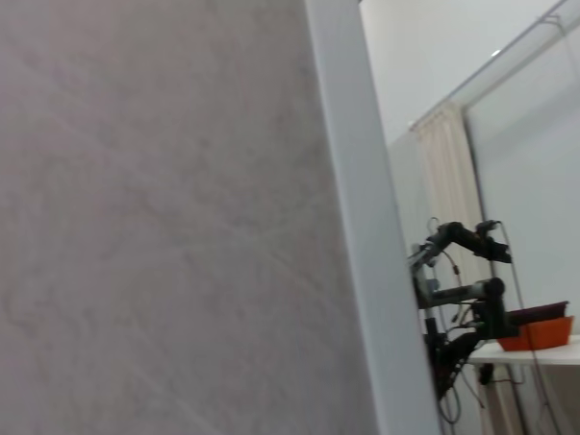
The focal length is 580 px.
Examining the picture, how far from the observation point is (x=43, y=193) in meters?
0.524

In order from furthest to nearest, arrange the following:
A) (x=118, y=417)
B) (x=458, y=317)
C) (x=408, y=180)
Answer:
(x=408, y=180)
(x=458, y=317)
(x=118, y=417)

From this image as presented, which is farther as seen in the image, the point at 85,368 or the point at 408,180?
the point at 408,180

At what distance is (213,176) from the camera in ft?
1.835

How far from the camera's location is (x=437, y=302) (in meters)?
1.816

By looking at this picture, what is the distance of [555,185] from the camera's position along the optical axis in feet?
8.237

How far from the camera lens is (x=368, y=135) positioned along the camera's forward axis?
595 mm

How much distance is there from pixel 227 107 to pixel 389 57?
3.348 meters

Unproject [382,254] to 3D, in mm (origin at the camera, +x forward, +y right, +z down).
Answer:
(572, 91, 37)

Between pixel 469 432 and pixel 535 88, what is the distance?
1.788 m

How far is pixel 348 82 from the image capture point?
603 millimetres

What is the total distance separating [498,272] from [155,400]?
2.609 meters

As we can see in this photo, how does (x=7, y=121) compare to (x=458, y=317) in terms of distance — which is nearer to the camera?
(x=7, y=121)

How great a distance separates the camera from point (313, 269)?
1.845ft

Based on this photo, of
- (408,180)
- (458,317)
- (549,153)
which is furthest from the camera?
(408,180)

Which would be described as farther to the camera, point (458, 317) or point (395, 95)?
point (395, 95)

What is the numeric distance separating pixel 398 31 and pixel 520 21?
1.078 meters

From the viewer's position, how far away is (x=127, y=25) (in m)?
0.575

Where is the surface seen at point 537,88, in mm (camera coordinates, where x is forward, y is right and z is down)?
(2585, 1094, -571)

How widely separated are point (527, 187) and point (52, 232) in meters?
2.510

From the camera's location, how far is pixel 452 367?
1813mm

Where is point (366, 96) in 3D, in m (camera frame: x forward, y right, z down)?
(0.604, 0.080, -0.126)

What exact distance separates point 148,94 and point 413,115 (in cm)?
306.4
